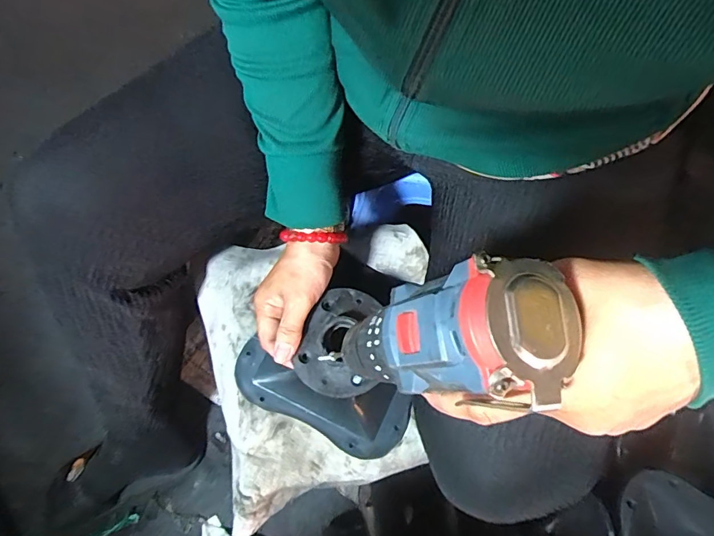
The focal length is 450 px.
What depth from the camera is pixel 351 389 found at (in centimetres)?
40.8

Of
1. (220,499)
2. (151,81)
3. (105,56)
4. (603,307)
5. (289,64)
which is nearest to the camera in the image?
(603,307)

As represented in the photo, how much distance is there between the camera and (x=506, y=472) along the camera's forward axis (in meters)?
0.370

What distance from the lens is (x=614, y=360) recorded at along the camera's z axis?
0.653 ft

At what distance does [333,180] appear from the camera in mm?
402

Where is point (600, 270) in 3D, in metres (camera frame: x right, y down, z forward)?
(0.112, 0.001, 0.208)

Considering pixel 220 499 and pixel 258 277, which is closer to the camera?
pixel 258 277

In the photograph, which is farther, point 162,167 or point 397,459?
point 397,459

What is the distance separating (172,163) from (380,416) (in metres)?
0.312

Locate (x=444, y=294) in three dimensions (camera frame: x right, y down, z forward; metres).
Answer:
(0.038, 0.011, 0.194)

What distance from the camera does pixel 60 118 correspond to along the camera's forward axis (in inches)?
38.37

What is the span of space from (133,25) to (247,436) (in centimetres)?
109.1

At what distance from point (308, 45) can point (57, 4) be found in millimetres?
877

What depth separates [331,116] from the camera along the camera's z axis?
0.384 metres

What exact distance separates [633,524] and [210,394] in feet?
1.853

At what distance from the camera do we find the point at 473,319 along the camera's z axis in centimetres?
17.8

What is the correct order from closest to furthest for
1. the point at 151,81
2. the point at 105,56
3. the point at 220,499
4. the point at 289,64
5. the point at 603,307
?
the point at 603,307
the point at 289,64
the point at 151,81
the point at 220,499
the point at 105,56

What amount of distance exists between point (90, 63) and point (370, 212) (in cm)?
81.8

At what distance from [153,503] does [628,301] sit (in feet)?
2.417

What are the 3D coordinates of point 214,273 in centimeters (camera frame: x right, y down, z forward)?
(-16.0, 0.7, 50.5)

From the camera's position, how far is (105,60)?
1039mm

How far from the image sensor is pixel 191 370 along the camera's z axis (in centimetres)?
71.2

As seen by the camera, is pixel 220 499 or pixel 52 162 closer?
pixel 52 162
